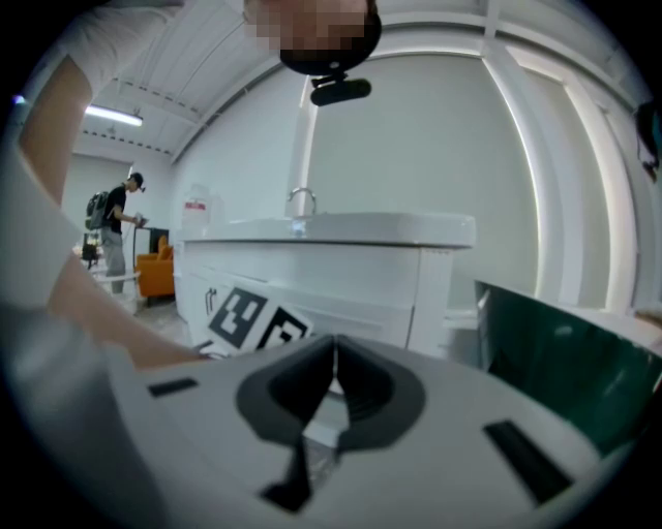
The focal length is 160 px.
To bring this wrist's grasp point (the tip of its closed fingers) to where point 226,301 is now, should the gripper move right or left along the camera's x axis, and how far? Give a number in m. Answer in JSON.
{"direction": "left", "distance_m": 0.103}

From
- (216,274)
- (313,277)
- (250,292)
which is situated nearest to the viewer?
(250,292)

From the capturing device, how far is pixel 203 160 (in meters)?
1.531

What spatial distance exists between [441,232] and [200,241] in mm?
707

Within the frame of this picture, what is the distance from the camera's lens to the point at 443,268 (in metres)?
0.208

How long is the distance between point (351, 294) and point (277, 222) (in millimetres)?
205

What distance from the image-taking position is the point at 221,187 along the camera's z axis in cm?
125.8

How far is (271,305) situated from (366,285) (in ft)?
0.552

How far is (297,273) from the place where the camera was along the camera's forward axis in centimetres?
31.2

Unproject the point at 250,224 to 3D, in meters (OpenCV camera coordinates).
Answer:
(-0.195, -0.088, 0.335)

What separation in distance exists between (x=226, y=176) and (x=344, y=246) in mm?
1653

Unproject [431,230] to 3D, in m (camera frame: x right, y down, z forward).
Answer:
(0.147, -0.047, 0.210)

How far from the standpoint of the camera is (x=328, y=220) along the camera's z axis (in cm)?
26.8

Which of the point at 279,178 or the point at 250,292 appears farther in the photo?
the point at 279,178

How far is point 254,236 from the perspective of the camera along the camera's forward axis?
33.2 cm

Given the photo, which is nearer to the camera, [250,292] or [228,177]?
[250,292]

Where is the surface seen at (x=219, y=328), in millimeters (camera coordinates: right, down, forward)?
(-104, 60, 117)

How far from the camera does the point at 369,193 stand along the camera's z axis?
2.875 ft

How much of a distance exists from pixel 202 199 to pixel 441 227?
1.845 m

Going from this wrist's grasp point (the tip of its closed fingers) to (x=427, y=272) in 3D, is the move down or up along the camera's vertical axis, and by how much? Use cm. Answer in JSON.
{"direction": "up", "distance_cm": 3.7}

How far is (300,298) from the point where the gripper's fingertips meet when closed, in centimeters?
20.2

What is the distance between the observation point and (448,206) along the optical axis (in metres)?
0.704

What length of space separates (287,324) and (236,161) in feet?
5.454

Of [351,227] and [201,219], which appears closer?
[351,227]

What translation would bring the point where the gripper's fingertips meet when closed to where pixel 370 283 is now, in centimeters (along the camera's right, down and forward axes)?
(6.8, -1.7, 14.8)

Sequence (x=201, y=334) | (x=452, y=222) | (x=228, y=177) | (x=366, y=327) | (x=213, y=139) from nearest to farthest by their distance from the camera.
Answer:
(x=452, y=222)
(x=366, y=327)
(x=201, y=334)
(x=228, y=177)
(x=213, y=139)

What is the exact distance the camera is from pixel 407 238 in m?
0.224
